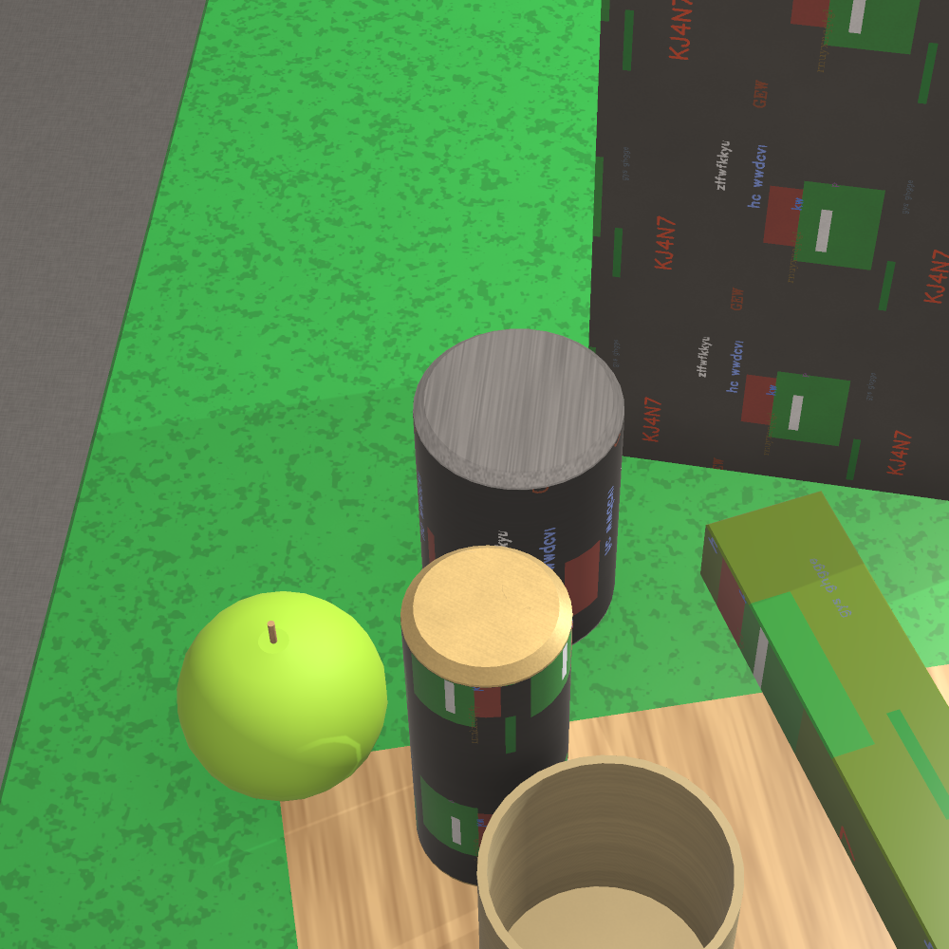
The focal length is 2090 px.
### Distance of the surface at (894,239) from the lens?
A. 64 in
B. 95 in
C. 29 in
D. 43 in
C. 29 in

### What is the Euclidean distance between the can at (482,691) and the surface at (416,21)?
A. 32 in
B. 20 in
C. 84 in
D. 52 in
B. 20 in

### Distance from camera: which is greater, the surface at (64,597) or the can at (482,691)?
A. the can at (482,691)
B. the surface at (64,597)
B. the surface at (64,597)

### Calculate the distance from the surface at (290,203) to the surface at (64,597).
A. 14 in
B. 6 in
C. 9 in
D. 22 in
C. 9 in

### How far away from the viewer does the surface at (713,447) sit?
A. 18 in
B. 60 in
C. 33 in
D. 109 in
C. 33 in

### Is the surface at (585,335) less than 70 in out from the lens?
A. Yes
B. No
A. Yes

